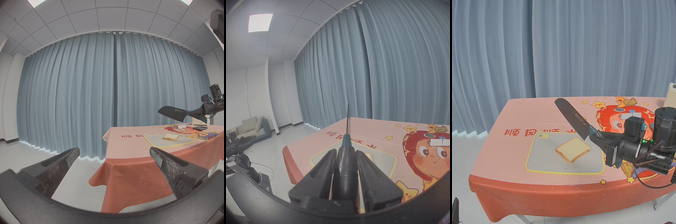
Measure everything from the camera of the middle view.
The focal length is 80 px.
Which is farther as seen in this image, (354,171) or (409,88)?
(409,88)

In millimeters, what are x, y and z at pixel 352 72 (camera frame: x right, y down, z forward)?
(210, -621, 1093)

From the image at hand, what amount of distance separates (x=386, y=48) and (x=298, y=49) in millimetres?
2945

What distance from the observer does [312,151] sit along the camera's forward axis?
30.5 cm

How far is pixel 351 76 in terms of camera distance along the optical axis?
1143mm

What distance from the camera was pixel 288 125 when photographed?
311.7 centimetres

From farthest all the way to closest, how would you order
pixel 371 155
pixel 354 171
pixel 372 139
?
1. pixel 372 139
2. pixel 371 155
3. pixel 354 171

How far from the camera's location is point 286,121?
3.034 meters

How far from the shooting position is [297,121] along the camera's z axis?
3200mm

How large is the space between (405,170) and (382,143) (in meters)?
0.151

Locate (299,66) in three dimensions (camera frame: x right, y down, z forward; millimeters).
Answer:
(-1504, -1732, 2480)

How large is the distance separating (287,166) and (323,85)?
1.673 metres

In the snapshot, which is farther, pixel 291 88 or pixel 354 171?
pixel 291 88

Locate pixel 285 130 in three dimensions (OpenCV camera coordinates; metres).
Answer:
(-2.122, 0.739, 2.723)

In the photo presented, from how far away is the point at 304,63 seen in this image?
7.118ft

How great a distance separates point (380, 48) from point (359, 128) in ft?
3.492

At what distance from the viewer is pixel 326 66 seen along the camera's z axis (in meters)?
1.492

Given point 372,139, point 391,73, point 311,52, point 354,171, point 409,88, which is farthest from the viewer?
point 311,52

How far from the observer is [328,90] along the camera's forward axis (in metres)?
1.623

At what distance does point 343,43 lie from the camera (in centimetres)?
105.5

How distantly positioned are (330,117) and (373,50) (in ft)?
5.074

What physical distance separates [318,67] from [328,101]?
0.899 m

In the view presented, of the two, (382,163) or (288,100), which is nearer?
(382,163)
